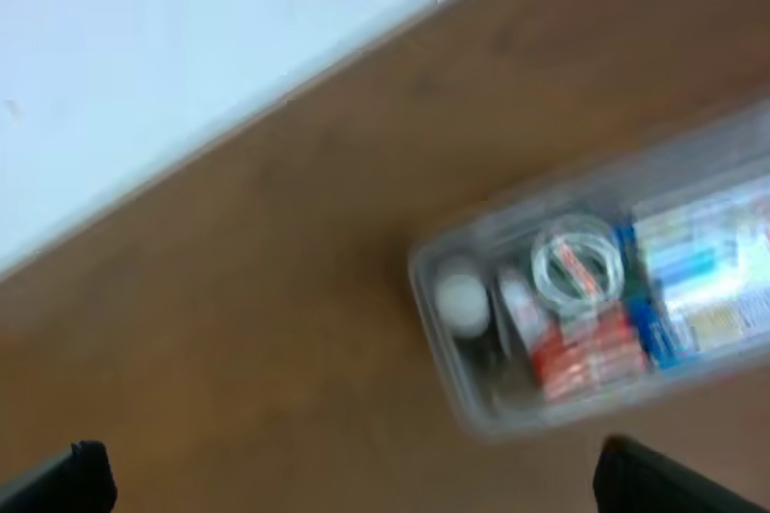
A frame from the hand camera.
**If we only count the gripper's forward direction, how far is the container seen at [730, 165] from the fingertips? Tell me briefly.**
Estimated 28.0 cm.

**Compute the lateral displacement of the container from the center of the fingertips. Tell me briefly.**
Approximately 26.9 cm right.

